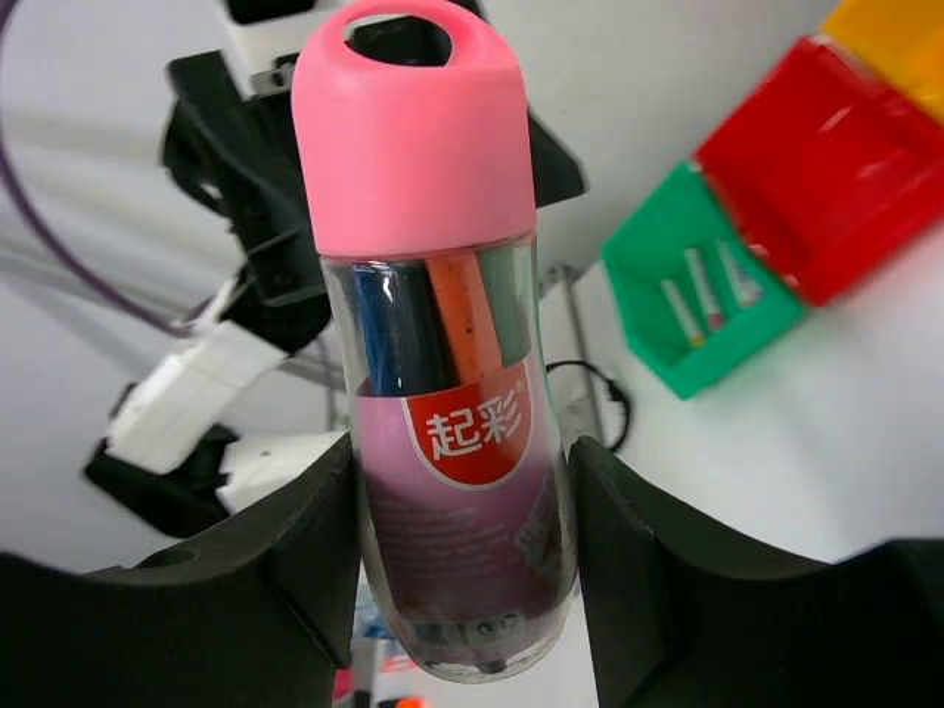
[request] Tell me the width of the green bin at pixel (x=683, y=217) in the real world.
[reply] 11.7 centimetres.
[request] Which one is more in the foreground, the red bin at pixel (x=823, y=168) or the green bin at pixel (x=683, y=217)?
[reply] The red bin.
